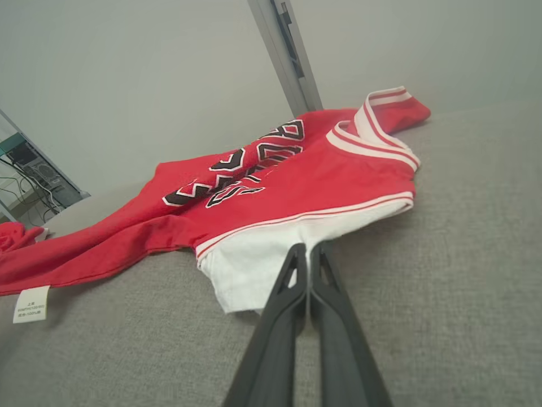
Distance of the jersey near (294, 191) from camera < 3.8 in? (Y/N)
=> N.
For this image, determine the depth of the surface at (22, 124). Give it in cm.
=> 101.9 cm.
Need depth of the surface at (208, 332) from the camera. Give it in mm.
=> 175 mm.
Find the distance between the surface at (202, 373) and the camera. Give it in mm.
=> 155 mm.
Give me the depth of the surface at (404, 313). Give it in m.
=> 0.129 m.
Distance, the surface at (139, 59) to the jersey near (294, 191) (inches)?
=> 25.9 in.
